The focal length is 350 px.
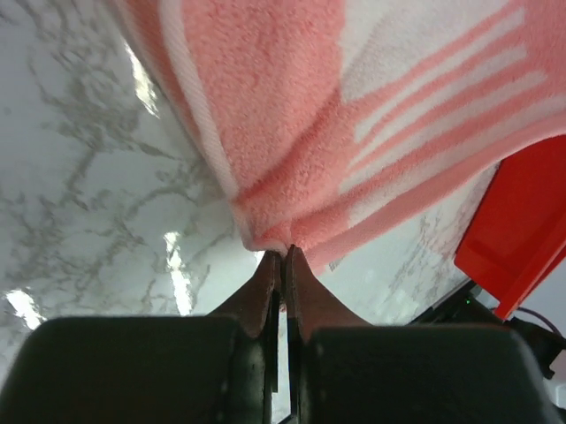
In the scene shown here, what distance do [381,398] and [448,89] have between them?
18.5cm

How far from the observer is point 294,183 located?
14.2 centimetres

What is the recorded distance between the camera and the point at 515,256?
328mm

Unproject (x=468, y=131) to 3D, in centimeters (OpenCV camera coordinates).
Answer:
(10.5, -4.8, 20.1)

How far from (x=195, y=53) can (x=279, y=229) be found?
7.6 cm

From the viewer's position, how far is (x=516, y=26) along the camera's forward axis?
0.183 meters

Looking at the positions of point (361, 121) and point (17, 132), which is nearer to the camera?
point (17, 132)

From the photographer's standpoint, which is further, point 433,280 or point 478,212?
point 433,280

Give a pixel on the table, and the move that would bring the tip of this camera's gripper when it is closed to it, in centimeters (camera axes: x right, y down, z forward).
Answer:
[80, 177], offset (-5.8, -2.9, -5.1)

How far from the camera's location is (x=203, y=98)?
0.348 ft

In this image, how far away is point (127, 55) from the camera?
8.9cm

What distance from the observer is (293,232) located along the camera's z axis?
0.506 feet

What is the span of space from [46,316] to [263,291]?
79 millimetres

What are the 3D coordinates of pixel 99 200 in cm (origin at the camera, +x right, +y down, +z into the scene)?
(-5.8, -0.4, 10.5)

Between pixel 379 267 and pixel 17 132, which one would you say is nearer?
pixel 17 132

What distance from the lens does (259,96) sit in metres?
0.116

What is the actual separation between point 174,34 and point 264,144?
0.047 meters

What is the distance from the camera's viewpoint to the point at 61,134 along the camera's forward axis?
0.293 feet
